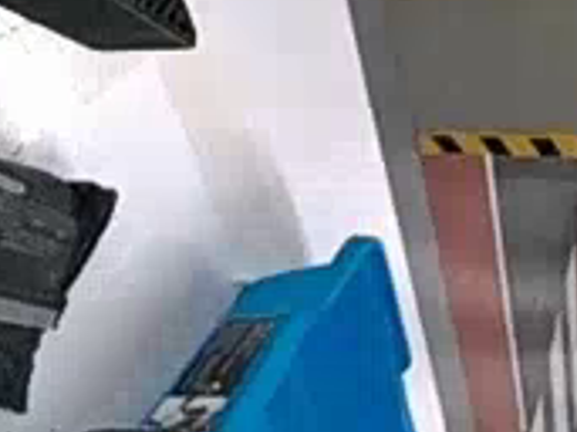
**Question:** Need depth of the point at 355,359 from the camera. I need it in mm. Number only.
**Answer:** 457

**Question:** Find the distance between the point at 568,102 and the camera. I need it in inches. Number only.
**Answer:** 92.2

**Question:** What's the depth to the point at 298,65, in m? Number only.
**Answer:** 0.486

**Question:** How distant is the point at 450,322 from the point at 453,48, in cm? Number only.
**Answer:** 138.4

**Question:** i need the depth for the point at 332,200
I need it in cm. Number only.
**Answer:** 53.1

